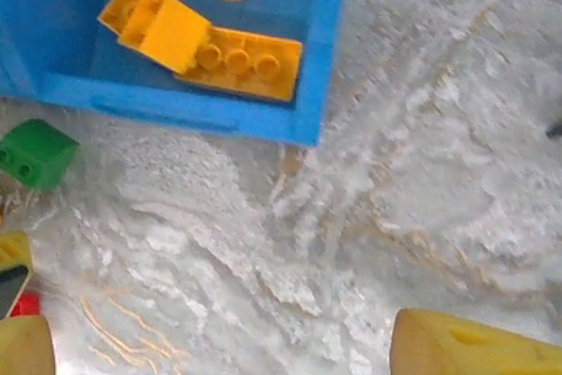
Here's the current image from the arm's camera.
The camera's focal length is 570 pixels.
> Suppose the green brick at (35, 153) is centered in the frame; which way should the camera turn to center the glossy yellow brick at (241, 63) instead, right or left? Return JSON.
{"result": "right"}
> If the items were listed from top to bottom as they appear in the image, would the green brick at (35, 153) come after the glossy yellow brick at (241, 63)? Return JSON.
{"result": "yes"}
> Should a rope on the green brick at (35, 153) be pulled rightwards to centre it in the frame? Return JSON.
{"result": "yes"}
